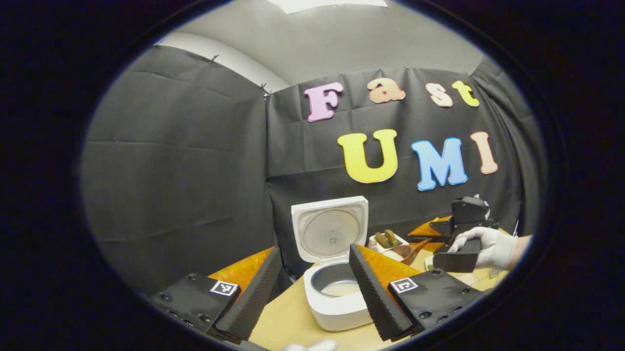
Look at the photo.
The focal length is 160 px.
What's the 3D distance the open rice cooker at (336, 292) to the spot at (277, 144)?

That's roughly 1077 millimeters.

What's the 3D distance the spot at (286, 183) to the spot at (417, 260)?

That's roughly 955 millimeters.

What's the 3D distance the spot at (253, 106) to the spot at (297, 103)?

That's roughly 352 millimeters.

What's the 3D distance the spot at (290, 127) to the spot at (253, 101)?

That's roughly 407 millimeters.

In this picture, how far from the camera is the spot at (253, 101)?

It's about 1039 millimeters away.

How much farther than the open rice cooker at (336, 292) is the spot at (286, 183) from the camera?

Depth difference is 641 millimeters.

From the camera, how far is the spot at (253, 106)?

It's 1033 millimeters away.

